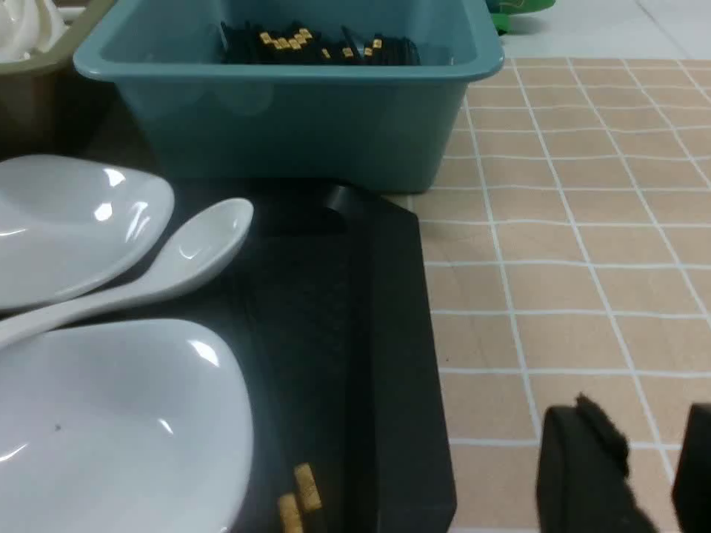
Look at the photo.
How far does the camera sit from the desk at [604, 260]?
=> Maybe 354 mm.
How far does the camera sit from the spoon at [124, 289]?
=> Maybe 315 mm.
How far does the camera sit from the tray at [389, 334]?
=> Maybe 265 mm.
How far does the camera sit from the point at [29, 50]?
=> Maybe 464 mm.
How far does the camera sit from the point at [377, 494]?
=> Maybe 210 mm.
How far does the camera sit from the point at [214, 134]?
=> Maybe 373 mm.
